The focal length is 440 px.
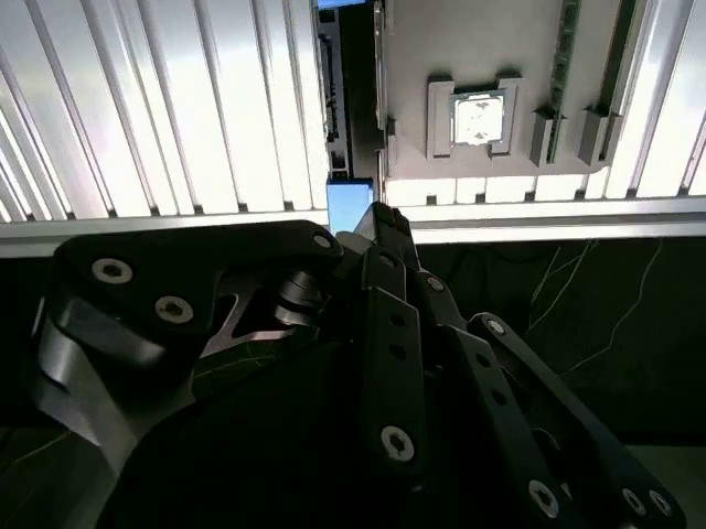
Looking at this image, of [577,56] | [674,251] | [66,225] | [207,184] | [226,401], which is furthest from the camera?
[674,251]

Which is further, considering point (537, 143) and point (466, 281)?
point (466, 281)

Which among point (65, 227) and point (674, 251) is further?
point (674, 251)

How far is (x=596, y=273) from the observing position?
136.4cm

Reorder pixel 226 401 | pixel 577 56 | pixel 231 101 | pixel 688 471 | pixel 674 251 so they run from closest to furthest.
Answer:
1. pixel 226 401
2. pixel 577 56
3. pixel 231 101
4. pixel 674 251
5. pixel 688 471

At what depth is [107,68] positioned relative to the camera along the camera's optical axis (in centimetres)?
31.9

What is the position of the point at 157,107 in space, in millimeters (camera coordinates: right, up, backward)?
(-149, 119, -332)

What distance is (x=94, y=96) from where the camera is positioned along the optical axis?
0.33m

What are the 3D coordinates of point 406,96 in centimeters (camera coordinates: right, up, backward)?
(3.9, 11.8, -30.9)

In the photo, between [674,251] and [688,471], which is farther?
[688,471]

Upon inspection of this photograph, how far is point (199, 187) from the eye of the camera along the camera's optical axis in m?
0.36

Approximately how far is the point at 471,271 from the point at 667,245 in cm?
59.0

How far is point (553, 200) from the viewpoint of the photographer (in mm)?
355

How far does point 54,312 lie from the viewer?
70mm

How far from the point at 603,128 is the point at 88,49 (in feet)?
1.21

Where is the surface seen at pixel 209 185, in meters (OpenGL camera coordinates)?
(-0.119, 0.064, -0.364)

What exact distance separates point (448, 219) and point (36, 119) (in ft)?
1.12

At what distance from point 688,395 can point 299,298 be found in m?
2.04

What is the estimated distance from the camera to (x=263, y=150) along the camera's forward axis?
0.35 metres

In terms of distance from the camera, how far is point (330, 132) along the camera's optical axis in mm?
182

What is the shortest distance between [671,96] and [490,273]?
1.09 meters

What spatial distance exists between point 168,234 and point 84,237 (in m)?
0.02

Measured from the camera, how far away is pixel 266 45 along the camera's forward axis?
1.004ft
